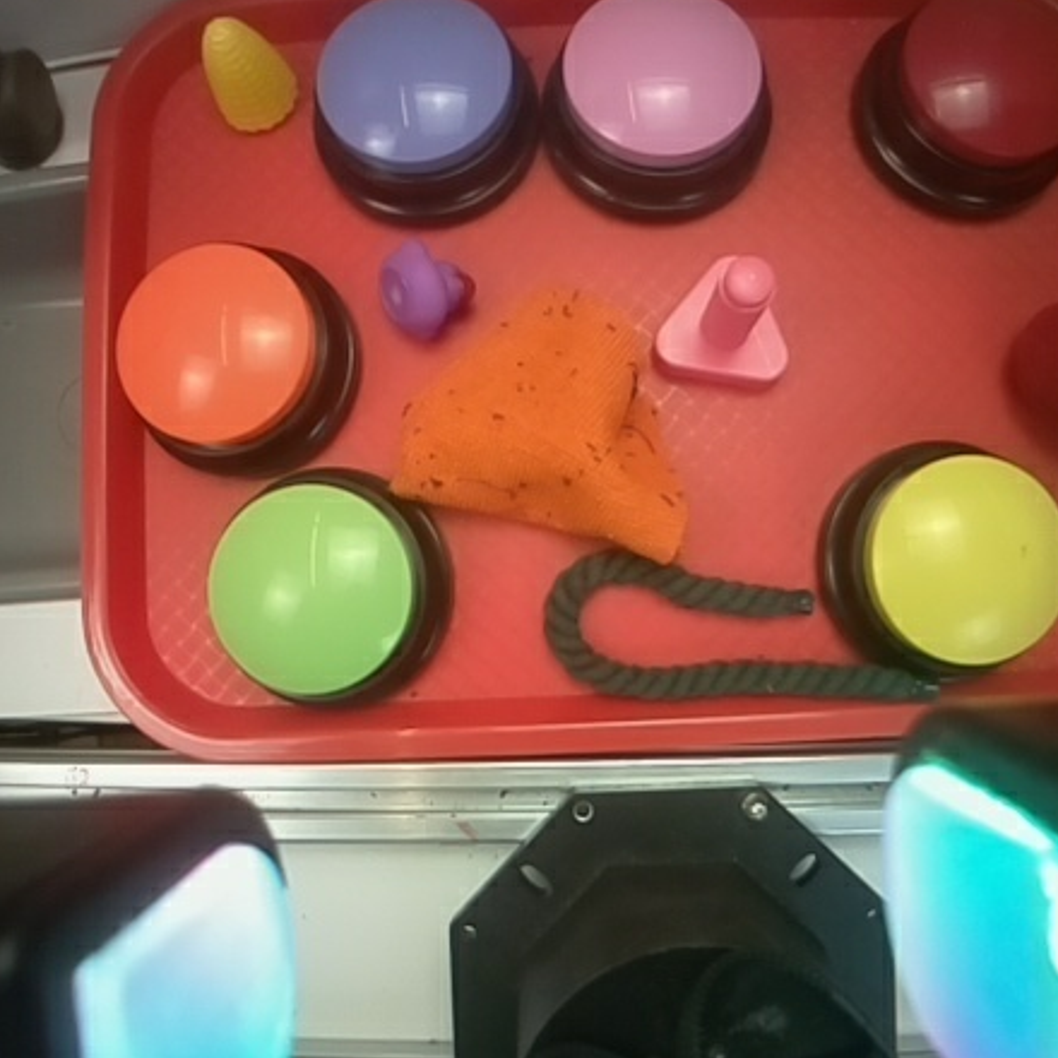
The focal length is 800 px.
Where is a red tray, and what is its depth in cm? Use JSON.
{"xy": [813, 458], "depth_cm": 30.0}
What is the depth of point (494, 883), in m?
0.275
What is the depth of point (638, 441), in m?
0.288
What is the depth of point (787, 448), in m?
0.300
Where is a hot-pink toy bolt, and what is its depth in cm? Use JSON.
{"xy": [727, 325], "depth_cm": 26.8}
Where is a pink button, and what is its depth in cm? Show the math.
Position in the image: (662, 87)
Edge pixels: (561, 79), (763, 79)
Size in the image = 763 - 561 = 202 px
Actual size ~ 7.3 cm
Depth = focal length * actual size / size in the image = 800 * 7.3 / 202 = 28.9 cm
